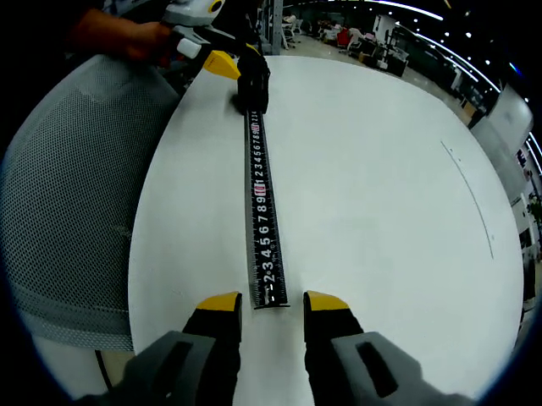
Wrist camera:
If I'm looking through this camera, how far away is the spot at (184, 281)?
5 in

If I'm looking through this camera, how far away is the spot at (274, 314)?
5 in

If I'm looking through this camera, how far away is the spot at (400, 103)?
13 in

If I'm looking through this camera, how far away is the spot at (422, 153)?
9 in

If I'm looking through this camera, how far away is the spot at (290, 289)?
5 in

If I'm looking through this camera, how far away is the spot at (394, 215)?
7 in

